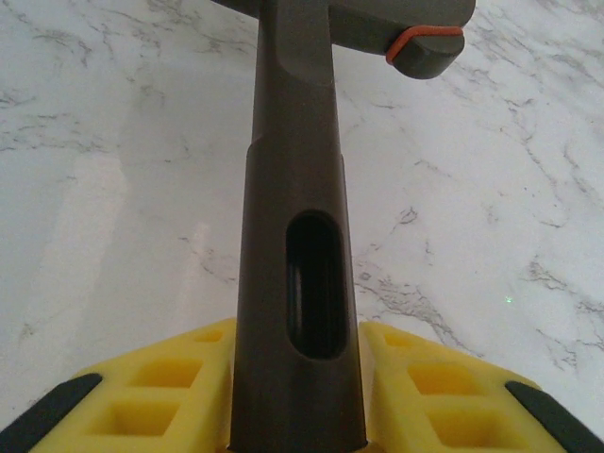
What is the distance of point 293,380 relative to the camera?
0.063 meters

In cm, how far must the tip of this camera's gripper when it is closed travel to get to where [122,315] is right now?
8.4

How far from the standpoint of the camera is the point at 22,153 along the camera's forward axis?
15.1cm

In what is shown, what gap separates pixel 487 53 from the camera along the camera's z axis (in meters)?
0.274

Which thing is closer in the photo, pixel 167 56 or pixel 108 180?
pixel 108 180

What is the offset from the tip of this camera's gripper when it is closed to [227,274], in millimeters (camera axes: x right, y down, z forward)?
(-32, -8, 64)

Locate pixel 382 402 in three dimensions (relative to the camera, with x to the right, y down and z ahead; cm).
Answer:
(1.5, 3.3, 6.8)

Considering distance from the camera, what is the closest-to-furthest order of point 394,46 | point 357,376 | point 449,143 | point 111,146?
point 357,376, point 394,46, point 111,146, point 449,143

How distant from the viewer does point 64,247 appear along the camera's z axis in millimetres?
143

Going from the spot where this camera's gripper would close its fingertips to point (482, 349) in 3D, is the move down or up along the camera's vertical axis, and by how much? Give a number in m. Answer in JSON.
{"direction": "down", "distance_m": 0.033}

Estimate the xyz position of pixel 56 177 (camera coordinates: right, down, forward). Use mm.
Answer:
(-101, -19, 151)

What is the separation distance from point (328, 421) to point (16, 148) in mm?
164

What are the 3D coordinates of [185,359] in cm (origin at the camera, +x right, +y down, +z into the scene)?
(-2.3, 2.7, 7.3)

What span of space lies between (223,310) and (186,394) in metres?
0.093

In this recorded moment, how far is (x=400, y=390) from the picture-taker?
0.209 feet

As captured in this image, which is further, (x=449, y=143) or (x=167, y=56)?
(x=449, y=143)

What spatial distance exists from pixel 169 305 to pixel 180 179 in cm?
5.6

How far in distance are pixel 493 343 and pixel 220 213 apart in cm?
15.1

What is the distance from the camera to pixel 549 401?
0.061m

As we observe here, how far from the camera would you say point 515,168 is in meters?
0.238

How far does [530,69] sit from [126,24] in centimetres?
28.5

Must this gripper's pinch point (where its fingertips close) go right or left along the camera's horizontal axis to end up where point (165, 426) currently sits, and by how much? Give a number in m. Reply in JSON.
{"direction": "left", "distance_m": 0.022}

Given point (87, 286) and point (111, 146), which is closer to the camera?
point (87, 286)

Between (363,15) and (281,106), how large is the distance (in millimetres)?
50

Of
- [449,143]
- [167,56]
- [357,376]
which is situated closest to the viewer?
[357,376]

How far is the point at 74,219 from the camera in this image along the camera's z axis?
0.148m

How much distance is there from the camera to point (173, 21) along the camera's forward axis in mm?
197
